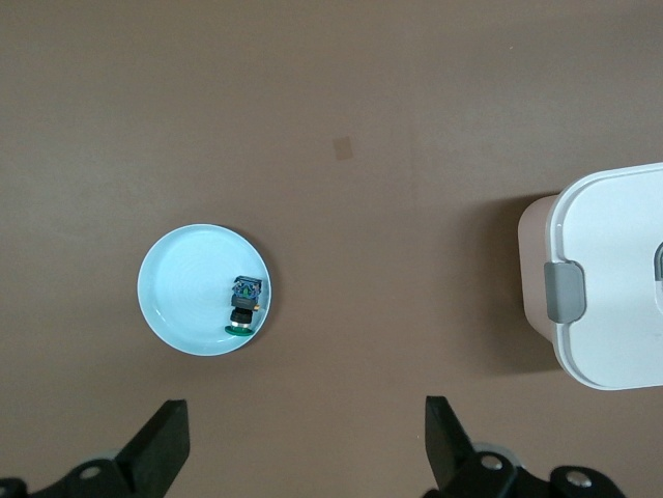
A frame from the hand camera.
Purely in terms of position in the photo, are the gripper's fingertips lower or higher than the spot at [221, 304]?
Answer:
lower
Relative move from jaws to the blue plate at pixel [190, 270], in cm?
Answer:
left: 19.4, then up: 0.4, then forward: 40.1
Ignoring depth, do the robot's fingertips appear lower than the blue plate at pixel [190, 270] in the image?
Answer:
yes
